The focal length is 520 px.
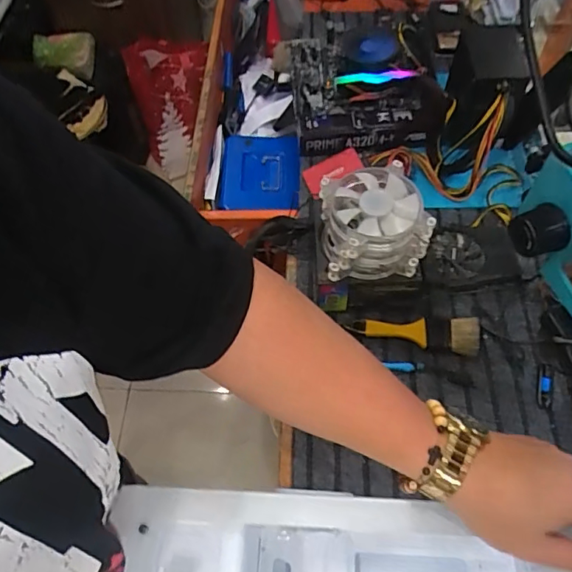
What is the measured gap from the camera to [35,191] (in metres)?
0.250

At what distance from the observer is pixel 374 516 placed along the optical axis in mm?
444

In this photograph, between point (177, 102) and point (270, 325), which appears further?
point (177, 102)

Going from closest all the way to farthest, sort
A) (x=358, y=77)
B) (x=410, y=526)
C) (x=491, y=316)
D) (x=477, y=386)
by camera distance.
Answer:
(x=410, y=526) < (x=477, y=386) < (x=491, y=316) < (x=358, y=77)

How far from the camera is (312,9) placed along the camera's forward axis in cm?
120.3

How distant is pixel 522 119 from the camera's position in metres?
0.961

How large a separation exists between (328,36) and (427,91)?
290 mm

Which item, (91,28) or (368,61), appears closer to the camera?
(368,61)

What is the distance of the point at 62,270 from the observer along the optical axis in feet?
0.852

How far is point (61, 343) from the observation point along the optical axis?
28.4 cm

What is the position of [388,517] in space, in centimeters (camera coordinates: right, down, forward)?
(8.8, 19.9, 44.5)

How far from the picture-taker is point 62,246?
26.1 centimetres

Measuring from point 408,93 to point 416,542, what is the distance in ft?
2.267

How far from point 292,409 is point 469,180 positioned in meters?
0.621

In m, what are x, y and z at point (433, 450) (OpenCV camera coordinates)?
(0.113, 0.126, 0.394)

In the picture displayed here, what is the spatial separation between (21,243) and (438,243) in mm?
671

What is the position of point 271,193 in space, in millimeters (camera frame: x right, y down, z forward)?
(-28, -180, 1006)

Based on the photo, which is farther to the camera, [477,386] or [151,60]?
[151,60]

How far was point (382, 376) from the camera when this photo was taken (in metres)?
0.403

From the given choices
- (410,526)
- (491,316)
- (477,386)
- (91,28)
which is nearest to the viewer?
(410,526)

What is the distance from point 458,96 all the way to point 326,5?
17.30 inches

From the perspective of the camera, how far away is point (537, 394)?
70.4cm

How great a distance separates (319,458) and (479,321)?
30.5cm
